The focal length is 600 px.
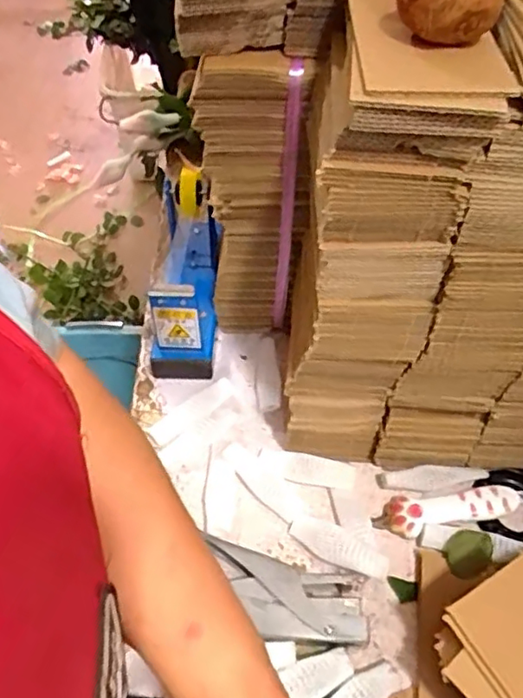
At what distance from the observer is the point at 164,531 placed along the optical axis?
1.053 ft

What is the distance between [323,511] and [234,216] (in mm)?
270

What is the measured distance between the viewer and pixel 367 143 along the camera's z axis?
320 millimetres

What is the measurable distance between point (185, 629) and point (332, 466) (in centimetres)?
26.2

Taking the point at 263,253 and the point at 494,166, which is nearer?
the point at 494,166

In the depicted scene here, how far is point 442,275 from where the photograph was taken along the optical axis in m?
0.383

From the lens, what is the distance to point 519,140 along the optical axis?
313 millimetres

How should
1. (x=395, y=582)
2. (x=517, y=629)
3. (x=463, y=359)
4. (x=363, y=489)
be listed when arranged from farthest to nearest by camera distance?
(x=363, y=489), (x=395, y=582), (x=463, y=359), (x=517, y=629)

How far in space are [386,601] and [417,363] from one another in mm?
194

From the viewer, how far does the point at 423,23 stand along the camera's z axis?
301 mm

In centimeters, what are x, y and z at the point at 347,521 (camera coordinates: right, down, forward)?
(7.2, 14.4, 51.3)

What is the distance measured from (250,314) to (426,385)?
0.742ft

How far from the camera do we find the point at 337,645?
44.9 centimetres

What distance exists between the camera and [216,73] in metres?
0.435

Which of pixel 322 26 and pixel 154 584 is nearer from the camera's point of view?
pixel 154 584

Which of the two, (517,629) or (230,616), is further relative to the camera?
(517,629)

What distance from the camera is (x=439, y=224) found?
0.352m

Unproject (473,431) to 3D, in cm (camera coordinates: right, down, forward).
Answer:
(17.8, 6.9, 50.7)

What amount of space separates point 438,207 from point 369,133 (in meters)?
0.063

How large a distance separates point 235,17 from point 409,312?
0.788 ft

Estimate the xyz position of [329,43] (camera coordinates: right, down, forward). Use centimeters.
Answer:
(4.7, -21.3, 40.7)

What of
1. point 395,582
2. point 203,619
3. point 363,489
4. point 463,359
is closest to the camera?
point 203,619

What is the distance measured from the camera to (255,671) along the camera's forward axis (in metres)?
0.296
